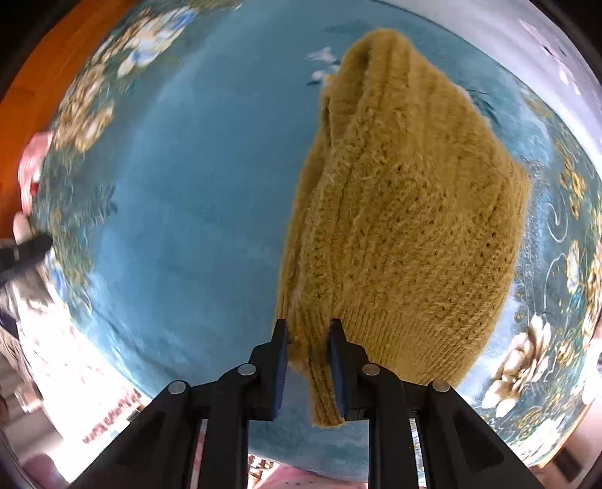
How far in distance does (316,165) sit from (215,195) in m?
0.112

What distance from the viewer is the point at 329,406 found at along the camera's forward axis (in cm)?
11.6

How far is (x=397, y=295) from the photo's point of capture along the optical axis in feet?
0.468

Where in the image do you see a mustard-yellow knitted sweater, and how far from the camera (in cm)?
[406, 211], 13.1 cm

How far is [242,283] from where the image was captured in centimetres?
21.0

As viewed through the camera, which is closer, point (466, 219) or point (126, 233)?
point (466, 219)

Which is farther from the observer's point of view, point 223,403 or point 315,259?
point 315,259

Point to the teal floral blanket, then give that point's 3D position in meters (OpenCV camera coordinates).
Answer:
(196, 181), at (-0.105, -0.077, 0.202)

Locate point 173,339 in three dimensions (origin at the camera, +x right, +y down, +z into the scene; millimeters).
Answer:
(-150, 93, 227)

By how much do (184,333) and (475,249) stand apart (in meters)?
0.285

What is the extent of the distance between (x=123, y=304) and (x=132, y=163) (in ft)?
0.583

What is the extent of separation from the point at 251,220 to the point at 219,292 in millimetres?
76

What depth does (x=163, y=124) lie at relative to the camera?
199 mm

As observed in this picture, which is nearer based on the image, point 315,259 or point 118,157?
point 315,259

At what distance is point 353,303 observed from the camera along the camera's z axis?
5.34 inches

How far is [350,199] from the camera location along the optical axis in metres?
0.129

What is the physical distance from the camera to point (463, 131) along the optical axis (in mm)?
124

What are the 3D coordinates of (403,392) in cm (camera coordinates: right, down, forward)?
(3.4, 4.5, 6.4)

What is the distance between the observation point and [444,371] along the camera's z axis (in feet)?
0.500
